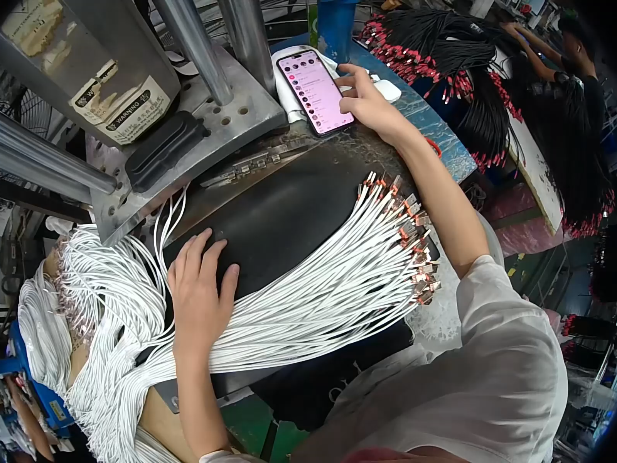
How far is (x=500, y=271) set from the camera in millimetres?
257

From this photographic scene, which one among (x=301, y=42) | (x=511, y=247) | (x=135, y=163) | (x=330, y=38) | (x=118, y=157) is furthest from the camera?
(x=511, y=247)

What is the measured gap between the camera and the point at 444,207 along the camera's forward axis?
30.2cm

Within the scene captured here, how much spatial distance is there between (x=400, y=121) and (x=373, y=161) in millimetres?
83

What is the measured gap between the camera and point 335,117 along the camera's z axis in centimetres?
35.6

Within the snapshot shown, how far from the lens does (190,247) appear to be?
298 millimetres

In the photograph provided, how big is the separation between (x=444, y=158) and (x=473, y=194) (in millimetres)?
922

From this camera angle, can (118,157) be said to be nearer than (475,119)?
Yes

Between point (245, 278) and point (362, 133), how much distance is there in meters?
0.299

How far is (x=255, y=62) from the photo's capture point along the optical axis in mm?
274

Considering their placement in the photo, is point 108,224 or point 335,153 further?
point 335,153

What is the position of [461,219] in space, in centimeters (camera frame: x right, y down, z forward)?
(22.4, -1.9, 29.5)

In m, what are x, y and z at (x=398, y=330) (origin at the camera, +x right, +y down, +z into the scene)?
(0.218, 0.232, 0.504)

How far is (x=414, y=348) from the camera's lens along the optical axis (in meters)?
0.463

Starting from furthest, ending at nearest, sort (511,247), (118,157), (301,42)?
(511,247) → (301,42) → (118,157)

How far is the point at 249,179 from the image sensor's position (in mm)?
360

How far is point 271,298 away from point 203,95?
0.286m

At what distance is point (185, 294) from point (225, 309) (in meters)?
0.057

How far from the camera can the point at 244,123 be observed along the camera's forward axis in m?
0.241

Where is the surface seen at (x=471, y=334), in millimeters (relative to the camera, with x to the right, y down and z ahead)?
(226, 137, 245)

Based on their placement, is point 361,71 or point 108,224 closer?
point 108,224

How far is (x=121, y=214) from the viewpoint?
222 millimetres

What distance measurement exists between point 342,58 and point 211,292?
43.8 centimetres
